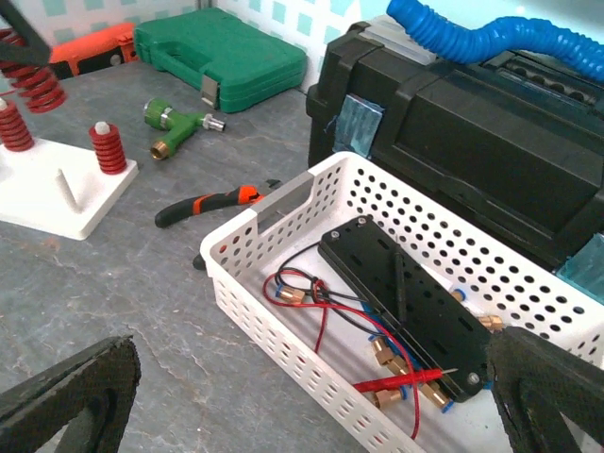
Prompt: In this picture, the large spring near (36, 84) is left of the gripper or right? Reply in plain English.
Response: Aligning the TCP with the large spring near (36, 84) requires a shift to the left.

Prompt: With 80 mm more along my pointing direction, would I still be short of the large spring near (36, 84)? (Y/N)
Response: Y

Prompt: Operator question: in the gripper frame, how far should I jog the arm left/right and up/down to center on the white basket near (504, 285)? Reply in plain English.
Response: The sideways and vertical offset from the gripper's axis to the white basket near (504, 285) is 7.5 in to the right and 5.3 in down.

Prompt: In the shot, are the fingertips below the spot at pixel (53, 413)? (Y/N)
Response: N.

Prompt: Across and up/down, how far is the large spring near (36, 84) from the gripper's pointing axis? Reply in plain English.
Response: To line the gripper up with the large spring near (36, 84) in its own frame, it should move 7.5 in to the left and 1.8 in up.

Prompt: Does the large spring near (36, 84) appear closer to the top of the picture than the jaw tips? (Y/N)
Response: Y.

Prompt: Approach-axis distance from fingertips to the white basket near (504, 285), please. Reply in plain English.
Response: The forward offset of the white basket near (504, 285) from the gripper's fingertips along the tool axis is 8.5 in.

